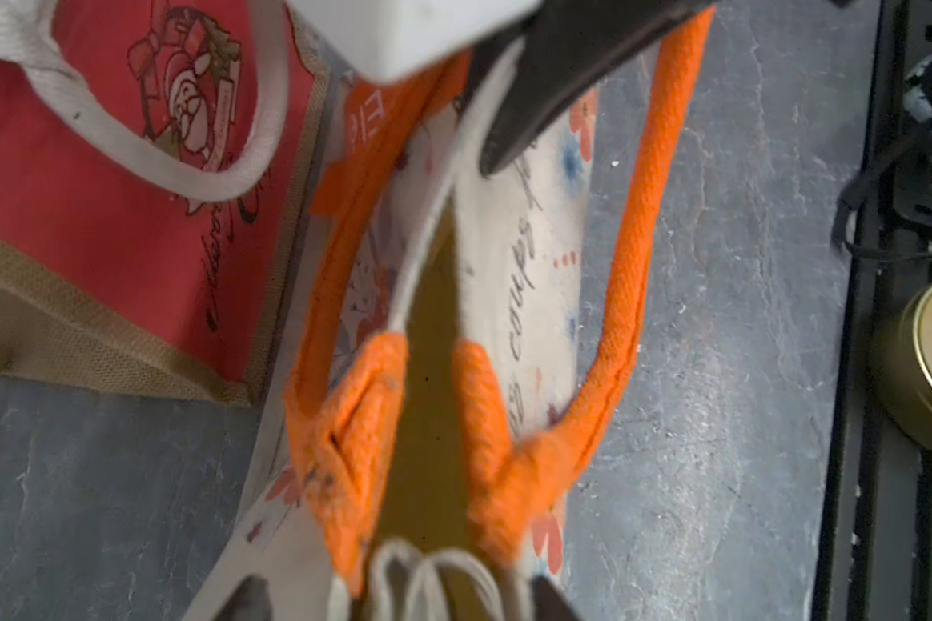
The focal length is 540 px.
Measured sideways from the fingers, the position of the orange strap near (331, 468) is 0.5 inches to the left.
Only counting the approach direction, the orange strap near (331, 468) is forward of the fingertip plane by 0.4 inches.
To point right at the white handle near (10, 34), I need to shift 3.9 inches to the left and 3.2 inches up.
